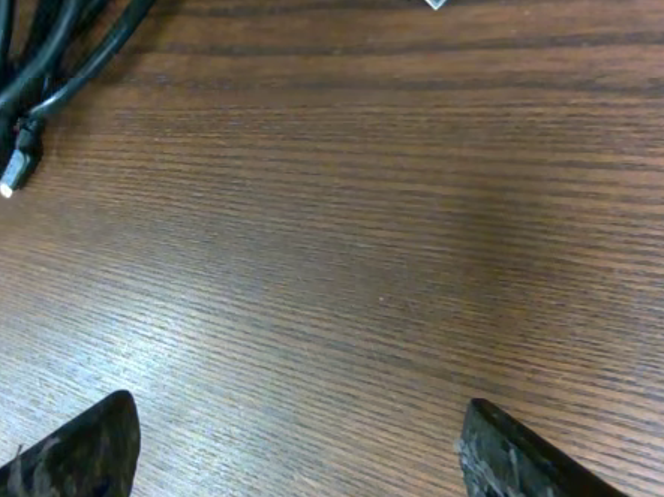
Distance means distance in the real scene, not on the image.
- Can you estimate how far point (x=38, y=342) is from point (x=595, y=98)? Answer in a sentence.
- The distance from point (x=595, y=98) to point (x=38, y=342) is 21.5 cm.
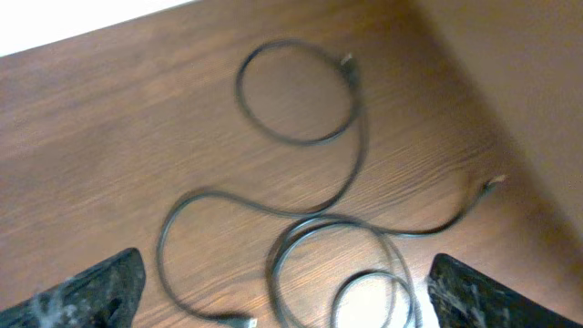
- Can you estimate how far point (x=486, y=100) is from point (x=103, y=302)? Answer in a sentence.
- The distance from point (x=103, y=302) to point (x=486, y=100) is 57.6 cm.
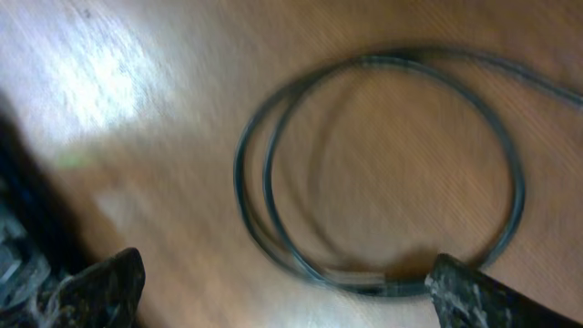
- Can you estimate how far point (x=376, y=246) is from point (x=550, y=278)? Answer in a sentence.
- The distance from point (x=550, y=278) to point (x=376, y=246) is 9.4 cm.
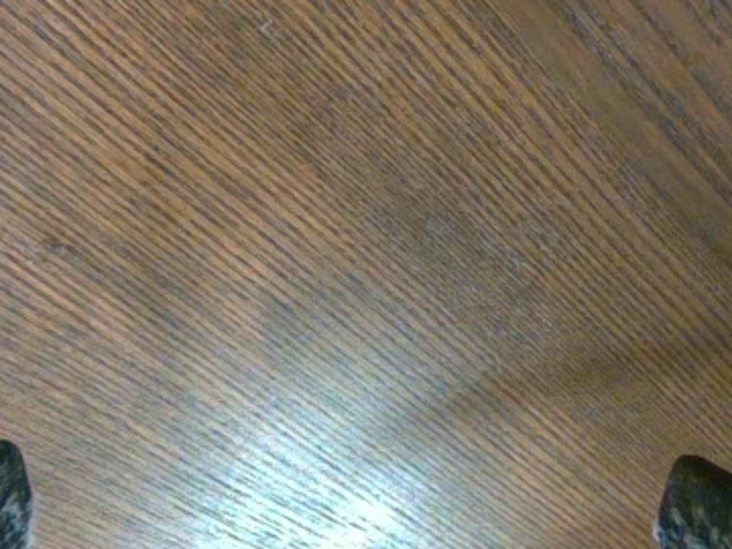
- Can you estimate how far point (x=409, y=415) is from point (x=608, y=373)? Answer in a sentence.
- The distance from point (x=608, y=373) to point (x=409, y=415) is 5.0 cm.
